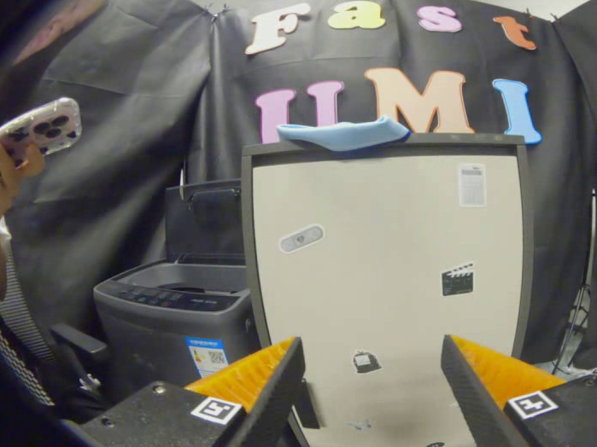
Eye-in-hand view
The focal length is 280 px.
What's the extra depth of the point at (307, 52) beyond the point at (540, 269)?
20.1 centimeters
What depth would a depth sensor at the camera report for the point at (481, 43)?
66.1 centimeters
Report the point-to-point distance between the point at (540, 269) and the grey top-loading washing machine near (174, 310).
97.7 centimeters
The grey top-loading washing machine near (174, 310) is less than 23 centimeters from camera, true?
no
please estimate depth for the tall beige cabinet near (388, 250)
27.6 centimeters
Distance from camera: which is greater, the blue cloth near (343, 134) or the point at (537, 148)?
the point at (537, 148)
Range to the point at (172, 83)?
83.5 centimeters
What's the distance to the point at (167, 108) from the camera position?
85.0 centimeters
